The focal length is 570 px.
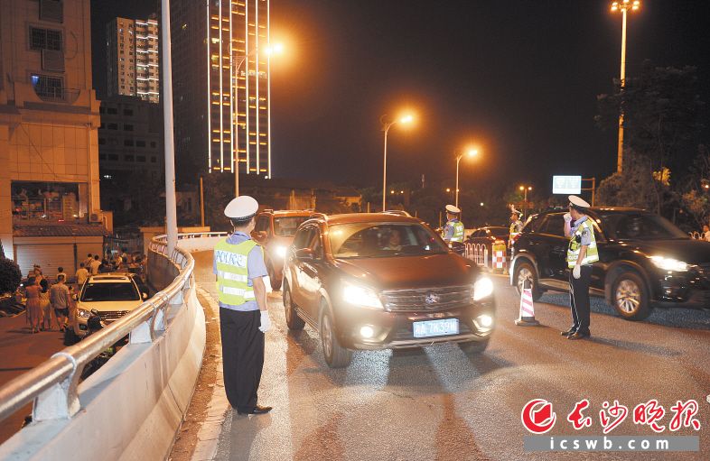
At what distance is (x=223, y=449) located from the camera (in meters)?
4.35

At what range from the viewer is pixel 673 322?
9.03 metres

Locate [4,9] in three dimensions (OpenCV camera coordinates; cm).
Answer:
(-2566, -1622, 4156)

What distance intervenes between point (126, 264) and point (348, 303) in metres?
25.0

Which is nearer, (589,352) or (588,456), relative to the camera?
(588,456)

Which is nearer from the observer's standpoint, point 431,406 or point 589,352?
point 431,406

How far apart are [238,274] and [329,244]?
257 centimetres

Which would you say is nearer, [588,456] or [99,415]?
[99,415]

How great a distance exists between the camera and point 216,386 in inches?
239

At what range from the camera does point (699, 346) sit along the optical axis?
7.36 metres

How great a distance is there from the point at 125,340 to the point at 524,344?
7550 millimetres

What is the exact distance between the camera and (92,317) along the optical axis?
13.1m

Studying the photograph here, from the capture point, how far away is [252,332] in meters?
5.11

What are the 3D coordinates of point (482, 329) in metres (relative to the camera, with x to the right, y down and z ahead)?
(1.47, 1.14, 6.52)

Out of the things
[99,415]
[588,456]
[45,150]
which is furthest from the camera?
[45,150]

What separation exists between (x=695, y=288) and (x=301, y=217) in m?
8.70

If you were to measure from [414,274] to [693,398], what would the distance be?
294 cm

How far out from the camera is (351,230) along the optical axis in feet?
26.0

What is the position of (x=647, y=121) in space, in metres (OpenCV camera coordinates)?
(14.71, -5.50, 28.55)

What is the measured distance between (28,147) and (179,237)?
45.5 ft

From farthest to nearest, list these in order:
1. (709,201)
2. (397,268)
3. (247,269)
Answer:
(709,201) > (397,268) > (247,269)

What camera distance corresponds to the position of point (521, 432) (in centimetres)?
460

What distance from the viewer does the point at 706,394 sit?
541cm
